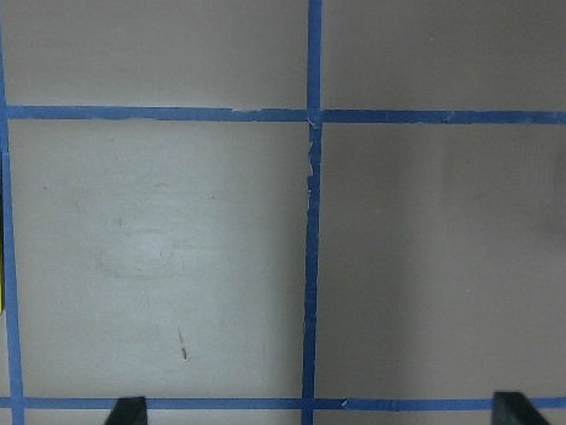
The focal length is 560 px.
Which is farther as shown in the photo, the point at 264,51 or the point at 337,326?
the point at 337,326

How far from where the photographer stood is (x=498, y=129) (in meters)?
0.441

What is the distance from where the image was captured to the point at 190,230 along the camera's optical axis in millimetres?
447

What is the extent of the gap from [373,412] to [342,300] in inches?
4.02

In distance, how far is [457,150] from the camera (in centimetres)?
44.3

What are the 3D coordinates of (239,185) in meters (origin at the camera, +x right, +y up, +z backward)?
(-0.034, 0.021, -0.442)

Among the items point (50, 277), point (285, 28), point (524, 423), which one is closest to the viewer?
point (524, 423)

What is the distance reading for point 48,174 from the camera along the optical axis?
0.435 meters

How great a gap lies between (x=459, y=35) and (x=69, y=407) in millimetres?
432

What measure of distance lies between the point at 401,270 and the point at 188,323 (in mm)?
178

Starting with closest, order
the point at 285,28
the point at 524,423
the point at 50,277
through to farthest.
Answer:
the point at 524,423, the point at 285,28, the point at 50,277

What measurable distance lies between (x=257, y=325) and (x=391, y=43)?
0.807 ft

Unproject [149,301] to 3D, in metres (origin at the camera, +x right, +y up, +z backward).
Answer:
(-0.108, -0.072, -0.456)

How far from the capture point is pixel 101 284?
45.2cm

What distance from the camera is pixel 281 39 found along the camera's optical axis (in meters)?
0.423

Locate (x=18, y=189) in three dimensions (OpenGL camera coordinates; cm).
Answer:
(-20.6, 1.8, -43.6)

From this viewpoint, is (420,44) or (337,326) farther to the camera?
(337,326)

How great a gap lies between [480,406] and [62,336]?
1.155 ft

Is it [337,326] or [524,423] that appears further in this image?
[337,326]

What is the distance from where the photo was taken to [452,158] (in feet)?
1.457

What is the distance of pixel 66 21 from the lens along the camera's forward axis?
41.5 cm

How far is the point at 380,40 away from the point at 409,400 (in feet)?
0.964

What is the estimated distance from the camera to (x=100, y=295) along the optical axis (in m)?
0.453
